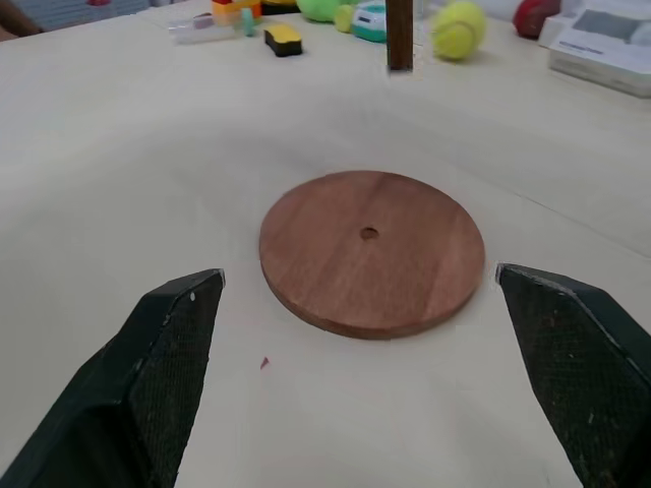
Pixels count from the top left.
### Give me the range from the camera to the surface at <576, 41>.
443 mm

### Which is the far one, the surface at <403, 298> or the surface at <637, 233>?
the surface at <637, 233>

### Depth-wise, the surface at <536, 346> or the surface at <402, 160>: which comes first?
the surface at <536, 346>

